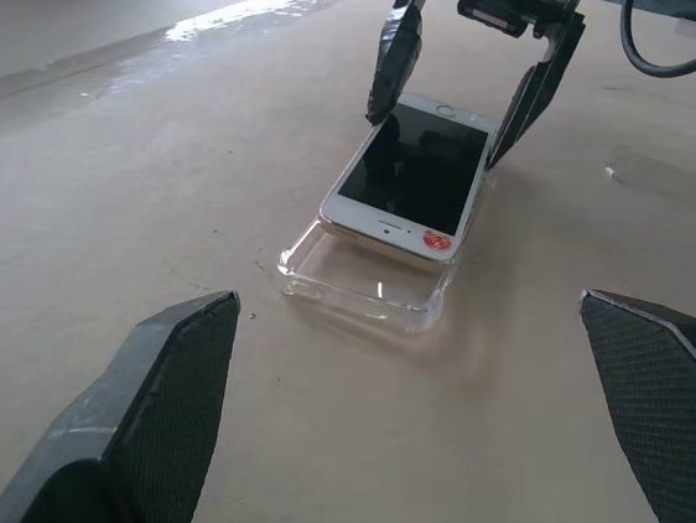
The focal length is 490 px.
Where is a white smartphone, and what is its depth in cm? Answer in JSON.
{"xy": [403, 200], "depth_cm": 20.1}
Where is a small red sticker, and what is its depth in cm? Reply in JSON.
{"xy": [437, 241], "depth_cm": 18.8}
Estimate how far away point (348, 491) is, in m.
0.118
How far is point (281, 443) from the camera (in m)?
0.127
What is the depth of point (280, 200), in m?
0.210
